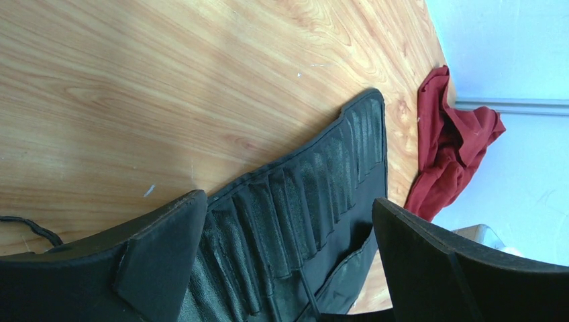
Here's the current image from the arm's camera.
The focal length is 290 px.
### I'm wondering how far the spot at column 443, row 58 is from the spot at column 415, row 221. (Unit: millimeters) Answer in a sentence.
A string stretched from the spot at column 415, row 221 to the spot at column 443, row 58 would measure 520 millimeters.

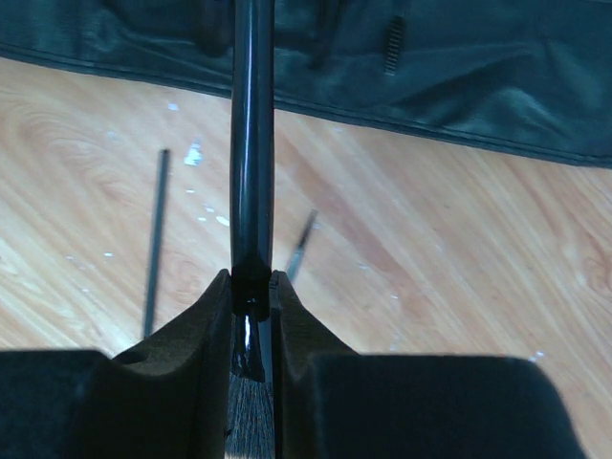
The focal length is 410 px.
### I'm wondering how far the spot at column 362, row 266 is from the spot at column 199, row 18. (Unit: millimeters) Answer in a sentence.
A string stretched from the spot at column 199, row 18 to the spot at column 362, row 266 would measure 163 millimeters.

